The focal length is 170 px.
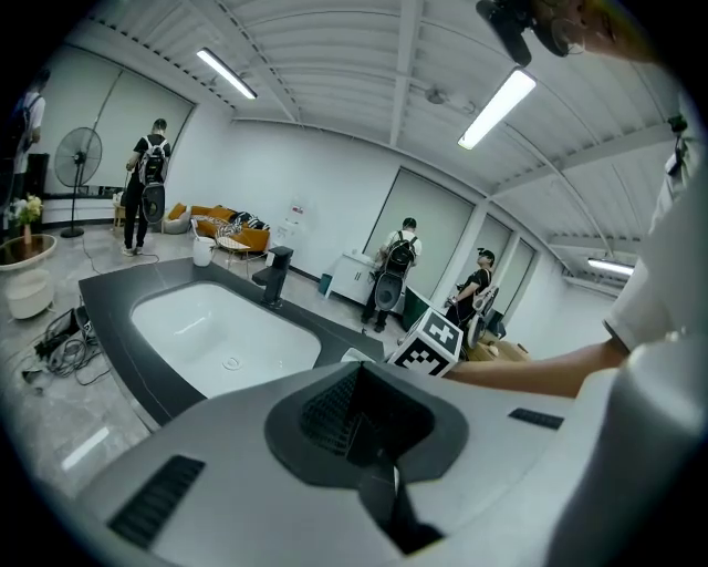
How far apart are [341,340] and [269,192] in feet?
11.398

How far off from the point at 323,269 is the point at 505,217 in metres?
3.726

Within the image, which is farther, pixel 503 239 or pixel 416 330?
pixel 503 239

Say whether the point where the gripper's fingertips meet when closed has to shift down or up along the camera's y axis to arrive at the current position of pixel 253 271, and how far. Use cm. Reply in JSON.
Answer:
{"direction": "up", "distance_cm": 20.4}

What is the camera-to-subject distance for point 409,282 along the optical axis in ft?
10.244

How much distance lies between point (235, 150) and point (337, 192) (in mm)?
2692

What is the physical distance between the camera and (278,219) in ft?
9.647

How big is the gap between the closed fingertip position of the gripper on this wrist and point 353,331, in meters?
0.459

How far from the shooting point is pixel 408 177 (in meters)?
2.703

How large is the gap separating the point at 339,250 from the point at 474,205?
2765mm

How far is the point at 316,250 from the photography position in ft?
9.912

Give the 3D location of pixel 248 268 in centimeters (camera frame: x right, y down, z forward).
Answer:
(-171.2, -20.4, 234.6)

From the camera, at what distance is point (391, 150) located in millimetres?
2553

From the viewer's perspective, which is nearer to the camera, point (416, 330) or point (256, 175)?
point (416, 330)

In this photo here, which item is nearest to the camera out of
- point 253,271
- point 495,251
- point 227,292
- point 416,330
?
point 416,330

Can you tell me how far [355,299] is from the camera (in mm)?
2601

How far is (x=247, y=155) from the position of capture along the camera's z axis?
2655 millimetres

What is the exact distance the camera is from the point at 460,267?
9.298 feet

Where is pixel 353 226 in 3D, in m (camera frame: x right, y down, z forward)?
(-0.074, -0.989, 2.908)

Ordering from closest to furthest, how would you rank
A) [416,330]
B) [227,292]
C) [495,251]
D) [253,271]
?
[416,330] < [227,292] < [253,271] < [495,251]

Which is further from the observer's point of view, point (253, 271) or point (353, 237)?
point (353, 237)

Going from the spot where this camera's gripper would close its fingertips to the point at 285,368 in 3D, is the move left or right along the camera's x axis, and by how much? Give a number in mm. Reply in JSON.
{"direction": "left", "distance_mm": 167}

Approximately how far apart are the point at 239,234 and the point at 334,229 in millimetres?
1660

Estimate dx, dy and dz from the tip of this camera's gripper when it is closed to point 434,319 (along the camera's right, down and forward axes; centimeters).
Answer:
(10.1, 0.0, 11.2)

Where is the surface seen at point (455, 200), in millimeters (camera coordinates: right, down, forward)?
(1838, -1520, 2712)

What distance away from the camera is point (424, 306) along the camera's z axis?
96.42 inches

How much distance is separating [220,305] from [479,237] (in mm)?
3752
